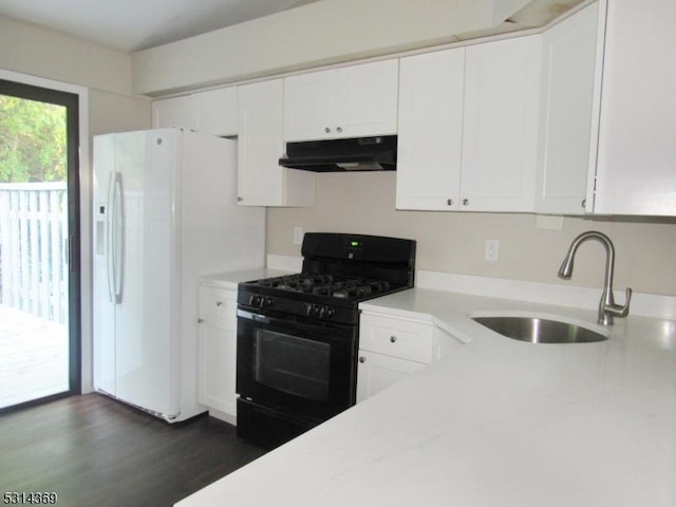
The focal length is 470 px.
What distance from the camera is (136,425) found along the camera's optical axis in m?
2.94

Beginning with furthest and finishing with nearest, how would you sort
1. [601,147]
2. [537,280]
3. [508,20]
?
[537,280], [508,20], [601,147]

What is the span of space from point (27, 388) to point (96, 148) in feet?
5.56

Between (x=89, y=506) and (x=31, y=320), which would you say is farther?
(x=31, y=320)

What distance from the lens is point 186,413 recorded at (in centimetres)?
298

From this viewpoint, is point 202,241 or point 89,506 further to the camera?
point 202,241

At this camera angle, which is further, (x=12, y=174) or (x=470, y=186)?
(x=12, y=174)

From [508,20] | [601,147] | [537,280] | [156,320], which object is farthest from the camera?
[156,320]

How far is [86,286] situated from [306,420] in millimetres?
1998

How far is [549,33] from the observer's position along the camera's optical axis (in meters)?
2.01

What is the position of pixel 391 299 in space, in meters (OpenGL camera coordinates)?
(0.27, -0.23, -2.40)

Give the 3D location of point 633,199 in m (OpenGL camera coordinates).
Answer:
(1.01, 0.19, -1.62)

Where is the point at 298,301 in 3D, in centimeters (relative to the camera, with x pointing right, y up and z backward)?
(-20, -25, -244)

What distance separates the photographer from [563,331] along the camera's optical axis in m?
2.10

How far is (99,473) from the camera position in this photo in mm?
2395

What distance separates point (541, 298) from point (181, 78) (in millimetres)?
2657

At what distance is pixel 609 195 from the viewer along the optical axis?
5.44 ft

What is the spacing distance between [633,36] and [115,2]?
264 cm

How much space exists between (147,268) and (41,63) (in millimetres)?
1523

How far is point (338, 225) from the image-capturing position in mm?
3092

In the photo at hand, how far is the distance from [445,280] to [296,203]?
41.9 inches

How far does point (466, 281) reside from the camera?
8.59 feet

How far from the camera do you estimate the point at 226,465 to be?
252 centimetres
